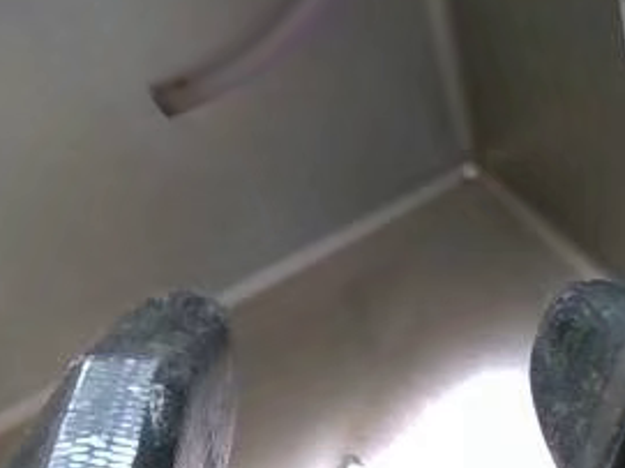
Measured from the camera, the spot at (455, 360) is 425 millimetres away.
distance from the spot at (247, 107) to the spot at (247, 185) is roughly 43 millimetres
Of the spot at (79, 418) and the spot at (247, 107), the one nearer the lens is the spot at (79, 418).
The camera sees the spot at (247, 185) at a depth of 456 millimetres.
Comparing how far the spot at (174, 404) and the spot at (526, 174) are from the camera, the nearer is the spot at (174, 404).
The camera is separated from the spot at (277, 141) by 449 millimetres.
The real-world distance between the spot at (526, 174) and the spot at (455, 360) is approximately 100 millimetres.
